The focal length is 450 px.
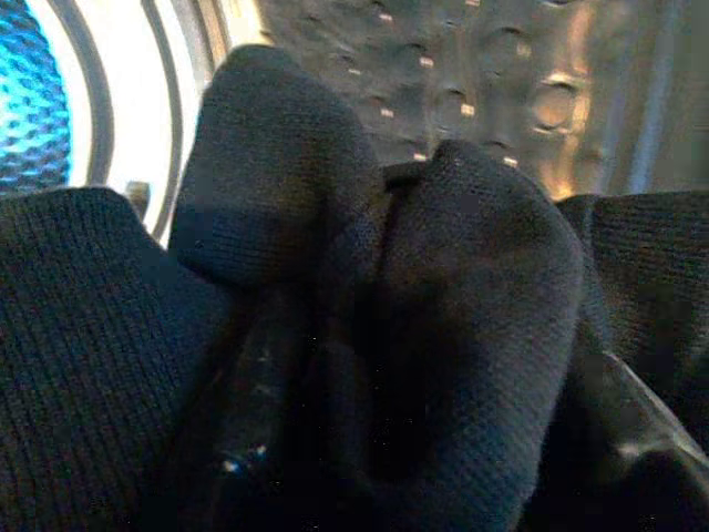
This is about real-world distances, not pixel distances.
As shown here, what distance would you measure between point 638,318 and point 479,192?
0.138 ft

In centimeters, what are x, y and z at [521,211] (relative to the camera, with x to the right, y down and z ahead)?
(2.5, -0.8, 6.9)

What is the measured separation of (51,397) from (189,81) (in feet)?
1.273

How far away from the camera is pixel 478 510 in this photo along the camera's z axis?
4.9cm

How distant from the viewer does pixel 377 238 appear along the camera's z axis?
7.6cm

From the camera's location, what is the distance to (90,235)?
0.074 metres

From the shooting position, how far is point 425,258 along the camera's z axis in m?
0.070

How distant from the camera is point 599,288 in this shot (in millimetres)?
84

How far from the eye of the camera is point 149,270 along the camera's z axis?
78mm

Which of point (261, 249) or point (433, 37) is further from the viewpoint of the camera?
point (433, 37)

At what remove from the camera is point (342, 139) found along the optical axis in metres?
0.085

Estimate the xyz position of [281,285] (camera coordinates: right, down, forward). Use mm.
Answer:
(-15, 4, 88)

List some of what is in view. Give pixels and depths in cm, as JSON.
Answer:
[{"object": "black garment", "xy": [465, 288], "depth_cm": 6.2}]

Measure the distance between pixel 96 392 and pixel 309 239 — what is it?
0.043 m

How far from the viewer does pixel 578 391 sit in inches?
2.41

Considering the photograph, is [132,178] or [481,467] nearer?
[481,467]

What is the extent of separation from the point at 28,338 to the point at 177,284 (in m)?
0.024

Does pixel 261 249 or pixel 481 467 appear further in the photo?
pixel 261 249
